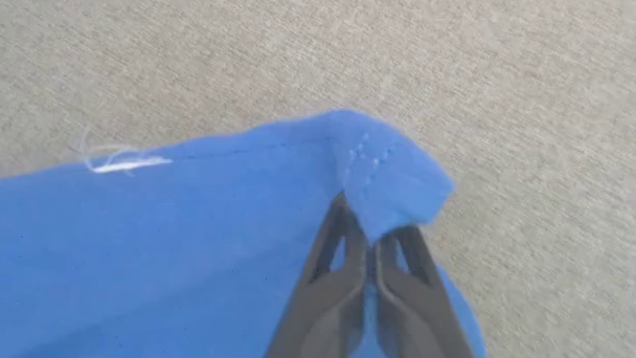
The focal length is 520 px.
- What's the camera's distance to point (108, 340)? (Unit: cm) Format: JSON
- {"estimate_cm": 18.7}
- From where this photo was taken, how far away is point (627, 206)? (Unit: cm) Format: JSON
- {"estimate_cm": 19.6}
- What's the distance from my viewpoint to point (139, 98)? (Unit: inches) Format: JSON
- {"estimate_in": 8.9}
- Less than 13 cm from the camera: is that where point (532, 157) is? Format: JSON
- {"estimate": false}
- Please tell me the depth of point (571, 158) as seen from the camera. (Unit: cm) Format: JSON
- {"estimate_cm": 20.3}
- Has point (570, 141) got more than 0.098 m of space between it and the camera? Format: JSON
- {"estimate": true}
